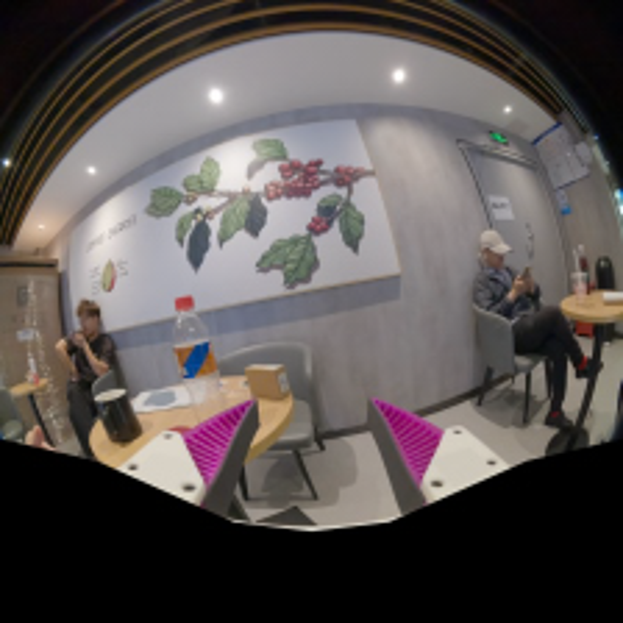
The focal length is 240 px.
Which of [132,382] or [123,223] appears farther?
[132,382]

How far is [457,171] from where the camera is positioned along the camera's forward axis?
1458mm

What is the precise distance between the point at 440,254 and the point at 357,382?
1.061 metres

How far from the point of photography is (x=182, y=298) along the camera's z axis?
0.337m

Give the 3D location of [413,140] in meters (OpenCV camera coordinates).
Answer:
(0.798, -1.341, 1.436)

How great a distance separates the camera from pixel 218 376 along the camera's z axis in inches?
13.95

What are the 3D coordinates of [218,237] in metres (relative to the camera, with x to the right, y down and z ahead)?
(-0.607, -0.473, 1.454)

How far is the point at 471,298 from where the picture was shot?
1.535m

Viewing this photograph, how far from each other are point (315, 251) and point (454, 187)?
1.242m

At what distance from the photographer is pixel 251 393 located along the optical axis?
57.2 cm

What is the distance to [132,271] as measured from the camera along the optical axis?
1496 mm

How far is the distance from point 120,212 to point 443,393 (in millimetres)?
3046

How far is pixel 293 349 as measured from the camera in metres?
1.335

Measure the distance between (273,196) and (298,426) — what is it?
134.2 centimetres

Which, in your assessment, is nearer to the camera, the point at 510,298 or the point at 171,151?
the point at 510,298

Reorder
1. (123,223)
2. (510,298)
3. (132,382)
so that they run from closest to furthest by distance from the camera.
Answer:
(510,298) → (123,223) → (132,382)

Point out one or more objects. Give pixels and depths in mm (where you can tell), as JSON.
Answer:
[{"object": "plastic bottle", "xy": [190, 340], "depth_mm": 325}, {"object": "dark cup", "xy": [115, 410]}, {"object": "small cardboard cup", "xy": [265, 382], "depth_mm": 539}, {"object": "white sheet", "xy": [162, 401], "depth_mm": 566}, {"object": "person", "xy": [87, 351]}, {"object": "round wooden table", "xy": [271, 421], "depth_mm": 423}]

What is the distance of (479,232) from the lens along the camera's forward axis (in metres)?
1.499
